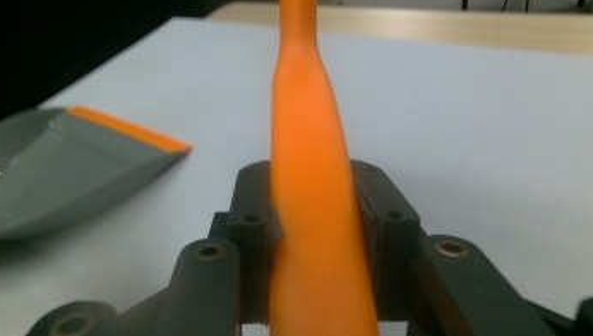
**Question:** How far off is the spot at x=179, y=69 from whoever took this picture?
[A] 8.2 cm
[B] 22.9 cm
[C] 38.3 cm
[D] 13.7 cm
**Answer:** [C]

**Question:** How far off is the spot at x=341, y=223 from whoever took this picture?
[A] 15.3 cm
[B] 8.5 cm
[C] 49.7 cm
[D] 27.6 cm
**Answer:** [B]

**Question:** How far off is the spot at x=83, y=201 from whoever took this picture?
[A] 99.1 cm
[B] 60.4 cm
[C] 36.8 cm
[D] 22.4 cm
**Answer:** [D]

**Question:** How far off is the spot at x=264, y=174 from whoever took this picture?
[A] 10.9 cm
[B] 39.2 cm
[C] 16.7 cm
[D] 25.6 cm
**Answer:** [A]

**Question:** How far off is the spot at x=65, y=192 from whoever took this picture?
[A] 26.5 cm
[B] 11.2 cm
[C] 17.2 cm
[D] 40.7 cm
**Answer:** [A]

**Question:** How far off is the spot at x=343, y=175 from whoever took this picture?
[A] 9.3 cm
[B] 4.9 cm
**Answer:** [A]

